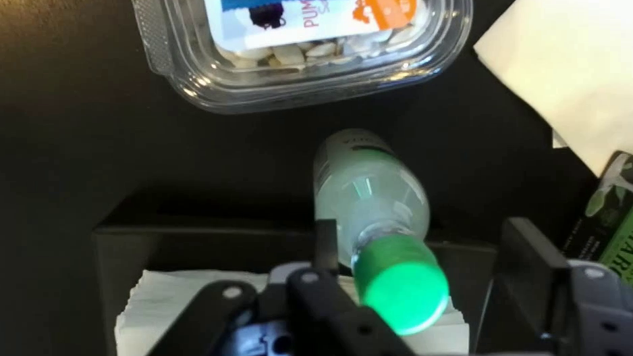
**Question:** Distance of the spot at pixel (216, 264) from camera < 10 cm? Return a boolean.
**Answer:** false

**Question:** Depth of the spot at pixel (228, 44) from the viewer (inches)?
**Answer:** 8.3 in

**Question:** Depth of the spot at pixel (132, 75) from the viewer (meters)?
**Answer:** 0.282 m

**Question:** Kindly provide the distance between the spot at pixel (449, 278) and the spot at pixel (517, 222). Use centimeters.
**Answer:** 12.4 cm

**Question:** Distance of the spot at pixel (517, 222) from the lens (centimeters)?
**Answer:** 15.5 cm

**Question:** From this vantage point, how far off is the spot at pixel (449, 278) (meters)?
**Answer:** 0.271 m

